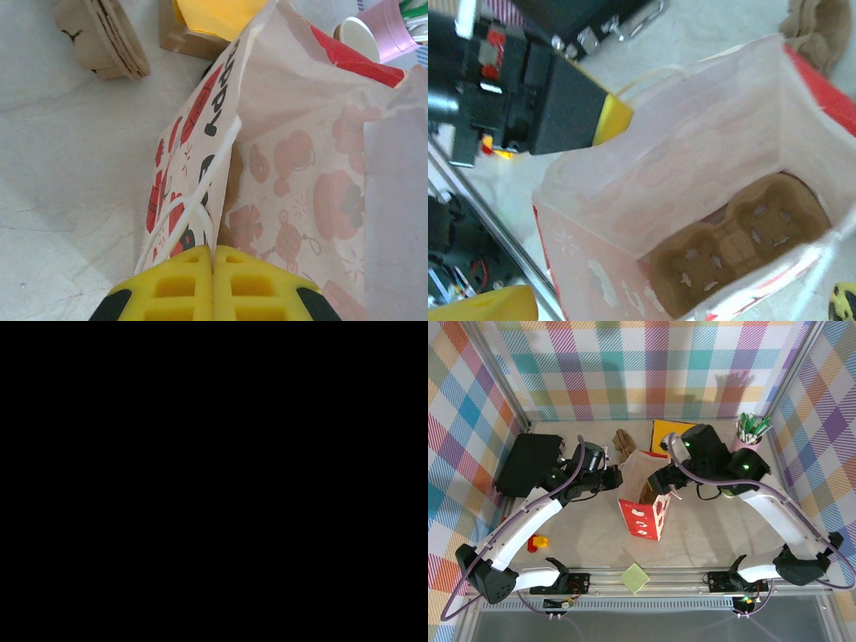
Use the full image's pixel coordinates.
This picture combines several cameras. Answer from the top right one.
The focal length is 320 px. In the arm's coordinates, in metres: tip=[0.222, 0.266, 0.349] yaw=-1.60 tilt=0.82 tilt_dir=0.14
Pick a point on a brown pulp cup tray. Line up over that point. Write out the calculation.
Brown pulp cup tray: pixel (745, 236)
Going straight down, the gripper lands at: (727, 298)
Offset right in the image ~ 0.027 m
Offset up in the image ~ 0.070 m
Image right, in the arm's axes = (cos(yaw), sin(yaw)) = (cos(-1.60), sin(-1.60)) = (-0.029, -1.000)
Image up, in the arm's axes = (-sin(yaw), cos(yaw)) = (1.000, -0.029)
Move = offset right * image right + offset up * image up = 0.027 * (-0.029, -1.000) + 0.070 * (1.000, -0.029) = (0.069, -0.029) m
Target = tip + move = (0.222, 0.266) + (0.069, -0.029) = (0.291, 0.237) m
Distance to move = sqrt(0.069**2 + (-0.029)**2) = 0.075 m
Lined up before the move (within 0.02 m)? 0.075 >= 0.02, so no
